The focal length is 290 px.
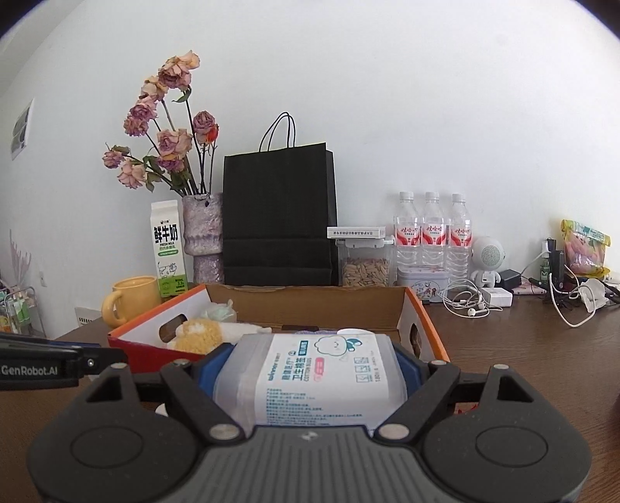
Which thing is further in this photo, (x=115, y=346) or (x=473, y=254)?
(x=473, y=254)

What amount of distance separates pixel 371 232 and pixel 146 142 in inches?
31.26

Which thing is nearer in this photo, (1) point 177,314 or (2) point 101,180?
(1) point 177,314

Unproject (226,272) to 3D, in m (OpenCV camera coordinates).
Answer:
(-0.200, -0.017, 0.667)

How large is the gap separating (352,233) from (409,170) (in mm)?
260

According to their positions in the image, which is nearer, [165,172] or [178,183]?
[178,183]

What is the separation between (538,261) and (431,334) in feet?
1.94

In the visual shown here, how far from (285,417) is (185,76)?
0.59 metres

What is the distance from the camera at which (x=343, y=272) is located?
598mm

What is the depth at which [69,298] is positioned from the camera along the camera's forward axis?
3.416 feet

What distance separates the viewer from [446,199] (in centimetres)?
61.5

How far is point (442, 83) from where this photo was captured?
1.797ft

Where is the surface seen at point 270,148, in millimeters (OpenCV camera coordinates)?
(-103, -336, 679)

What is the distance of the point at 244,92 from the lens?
0.66 m

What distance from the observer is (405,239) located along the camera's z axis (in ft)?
2.01

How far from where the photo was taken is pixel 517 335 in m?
0.37

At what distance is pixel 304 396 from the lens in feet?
0.33

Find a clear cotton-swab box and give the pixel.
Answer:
(313,372)
